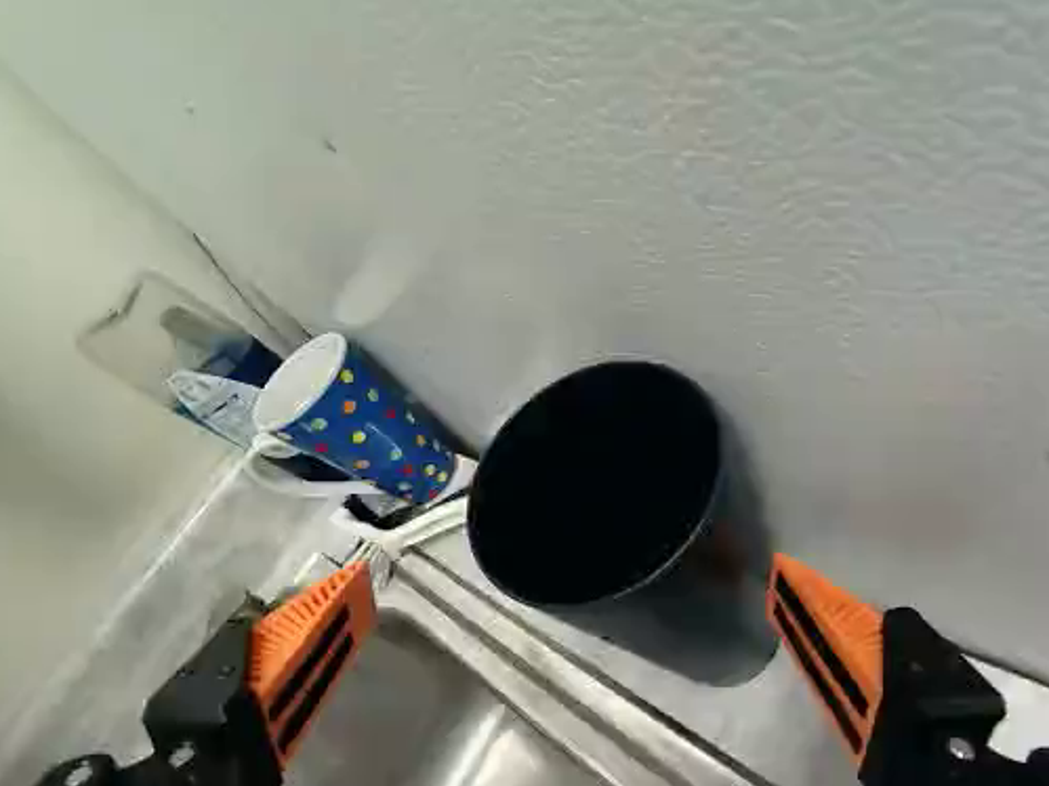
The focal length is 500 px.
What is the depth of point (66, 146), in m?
0.343
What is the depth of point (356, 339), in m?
0.368
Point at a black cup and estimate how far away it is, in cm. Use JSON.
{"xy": [614, 520], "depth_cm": 23.2}
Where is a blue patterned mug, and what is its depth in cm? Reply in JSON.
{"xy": [328, 404], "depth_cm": 34.5}
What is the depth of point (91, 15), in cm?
17.8
